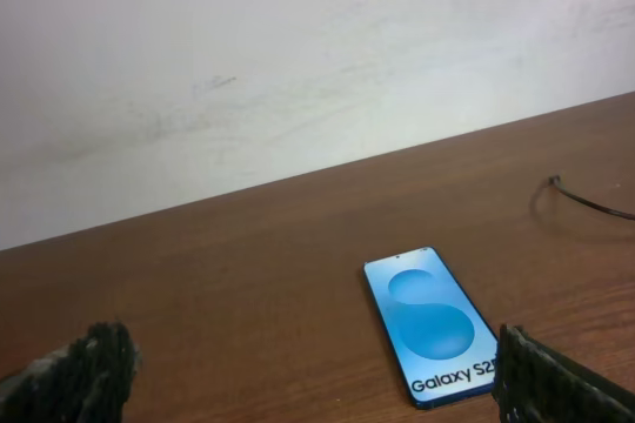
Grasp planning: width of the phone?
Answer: ~7.5cm
